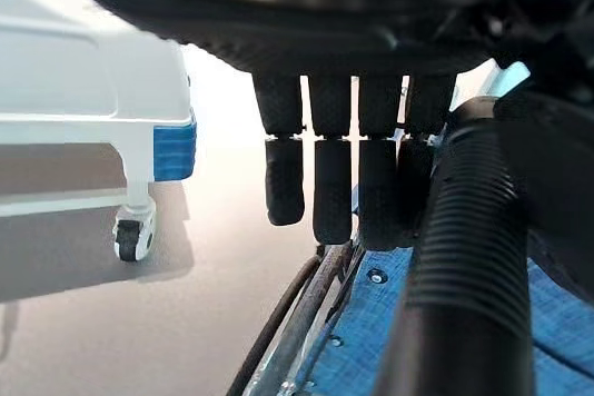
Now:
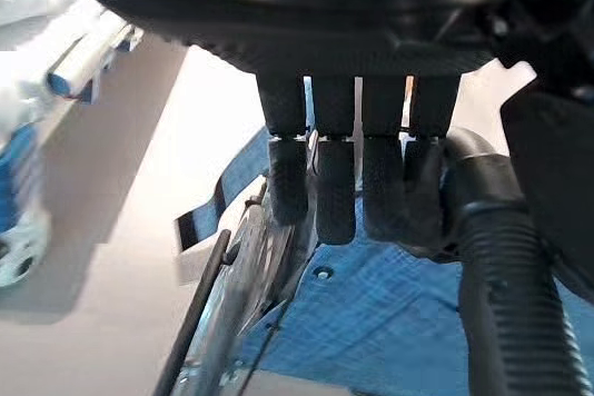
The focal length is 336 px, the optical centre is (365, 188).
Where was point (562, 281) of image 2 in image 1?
on the gripper
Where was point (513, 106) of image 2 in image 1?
on the gripper
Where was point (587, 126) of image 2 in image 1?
on the gripper
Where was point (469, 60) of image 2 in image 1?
on the gripper
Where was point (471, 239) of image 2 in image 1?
on the gripper
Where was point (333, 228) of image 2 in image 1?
on the gripper
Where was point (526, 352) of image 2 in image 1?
on the gripper
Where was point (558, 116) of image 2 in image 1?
on the gripper
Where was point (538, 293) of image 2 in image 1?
on the gripper
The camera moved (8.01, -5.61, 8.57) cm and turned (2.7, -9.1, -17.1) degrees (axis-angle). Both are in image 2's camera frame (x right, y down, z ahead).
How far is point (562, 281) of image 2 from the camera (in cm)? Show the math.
In image 1: it moves with the camera, so can't triangulate
Estimated depth ≈ 7.0 cm
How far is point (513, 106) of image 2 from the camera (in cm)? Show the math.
In image 1: it moves with the camera, so can't triangulate
Estimated depth ≈ 6.0 cm
